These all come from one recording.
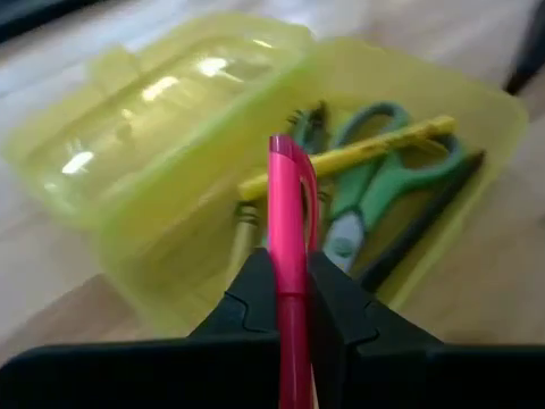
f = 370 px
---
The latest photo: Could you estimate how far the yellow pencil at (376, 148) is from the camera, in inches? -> 9.0
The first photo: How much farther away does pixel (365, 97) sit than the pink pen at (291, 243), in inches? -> 6.7
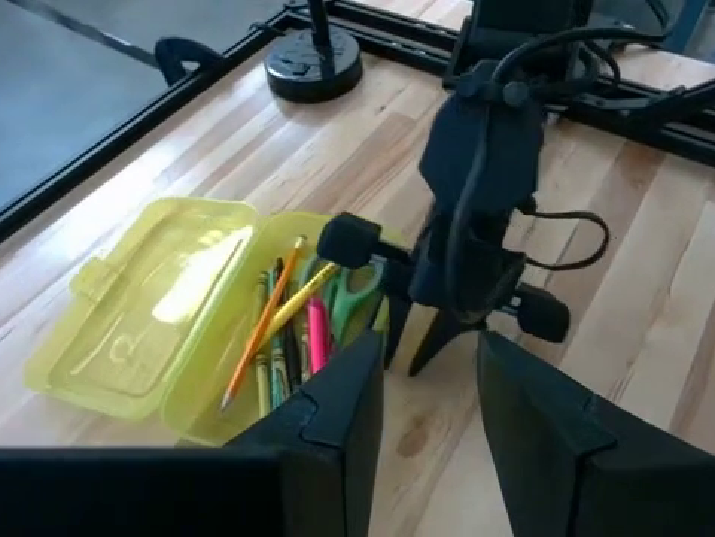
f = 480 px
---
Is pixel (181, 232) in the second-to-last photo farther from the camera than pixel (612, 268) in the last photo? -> no
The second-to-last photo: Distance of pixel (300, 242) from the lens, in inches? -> 4.0
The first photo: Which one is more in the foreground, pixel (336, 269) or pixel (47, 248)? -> pixel (336, 269)
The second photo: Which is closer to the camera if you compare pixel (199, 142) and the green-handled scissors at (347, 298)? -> green-handled scissors at (347, 298)
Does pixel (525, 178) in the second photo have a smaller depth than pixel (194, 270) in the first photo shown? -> no
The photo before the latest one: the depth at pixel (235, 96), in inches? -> 11.2
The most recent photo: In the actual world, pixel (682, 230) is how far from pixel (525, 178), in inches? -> 12.5
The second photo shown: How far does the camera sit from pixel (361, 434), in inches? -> 2.8
